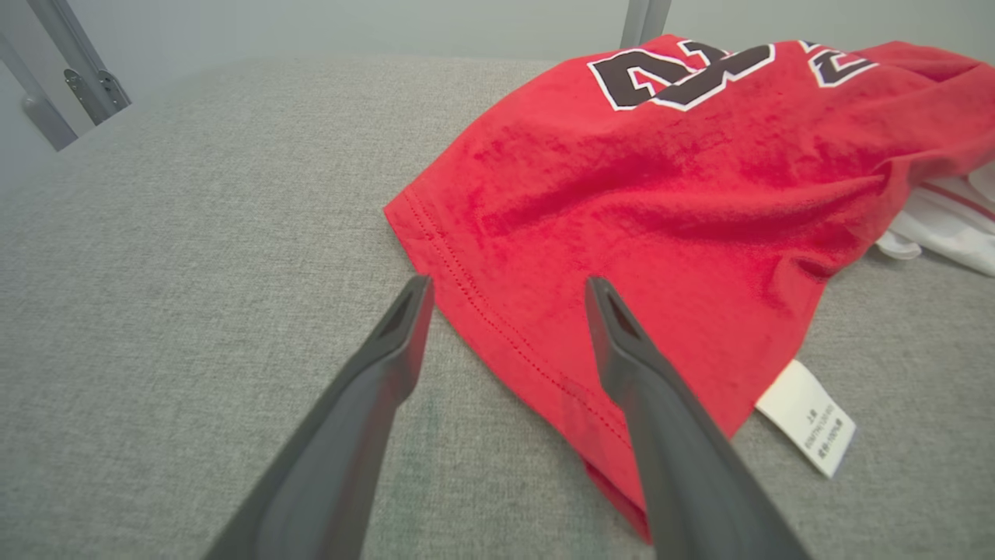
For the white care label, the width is 3.2 centimeters.
